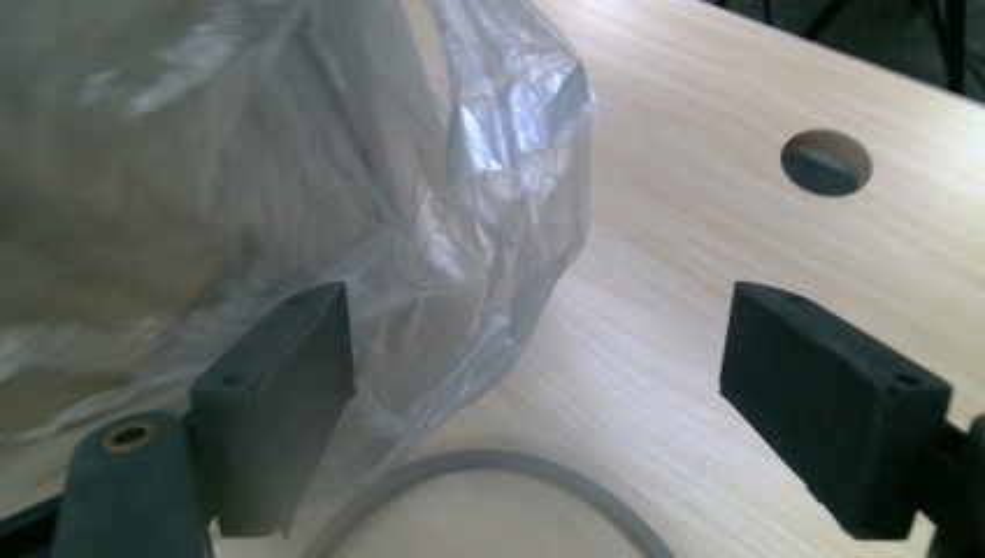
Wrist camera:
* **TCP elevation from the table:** 16.9 cm
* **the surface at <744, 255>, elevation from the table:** 0.0 cm
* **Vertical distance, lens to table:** 27.4 cm
